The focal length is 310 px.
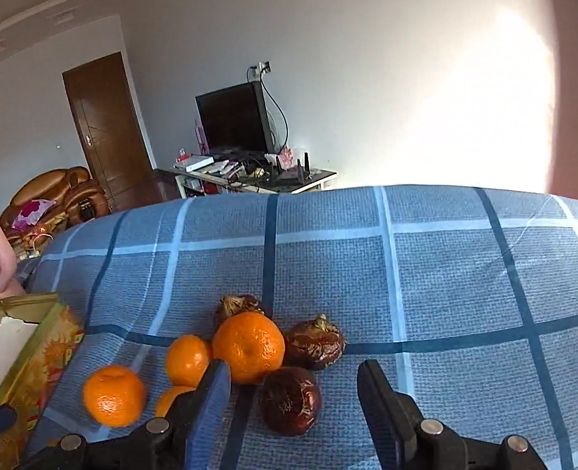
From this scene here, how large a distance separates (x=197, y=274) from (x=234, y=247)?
4.4 cm

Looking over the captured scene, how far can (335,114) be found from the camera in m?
1.413

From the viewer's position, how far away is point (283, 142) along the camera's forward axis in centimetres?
177.1

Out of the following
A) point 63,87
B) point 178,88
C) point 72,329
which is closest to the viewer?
point 72,329

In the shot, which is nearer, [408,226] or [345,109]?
[408,226]

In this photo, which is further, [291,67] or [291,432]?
[291,67]

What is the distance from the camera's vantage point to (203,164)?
2.164 metres

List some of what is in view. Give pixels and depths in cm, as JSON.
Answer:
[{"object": "television", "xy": [234, 116], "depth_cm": 177.4}, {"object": "checked tablecloth", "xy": [462, 293], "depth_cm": 20.4}, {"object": "brown sofa", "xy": [53, 192], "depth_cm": 284.1}]

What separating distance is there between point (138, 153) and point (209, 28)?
2.717 m

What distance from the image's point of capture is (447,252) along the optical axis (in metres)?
0.228

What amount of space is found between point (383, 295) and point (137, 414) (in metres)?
0.199

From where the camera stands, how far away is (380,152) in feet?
4.335

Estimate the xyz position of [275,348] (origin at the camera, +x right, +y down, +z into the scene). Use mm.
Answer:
(-9, 69, 179)

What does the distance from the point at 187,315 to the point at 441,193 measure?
0.858 ft

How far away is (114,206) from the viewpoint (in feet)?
11.352

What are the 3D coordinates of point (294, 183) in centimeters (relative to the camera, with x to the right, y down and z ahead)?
(2.5, -24.3, 144.4)

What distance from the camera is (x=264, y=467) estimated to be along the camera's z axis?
13.4 cm

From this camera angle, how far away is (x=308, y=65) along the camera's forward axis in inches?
54.42
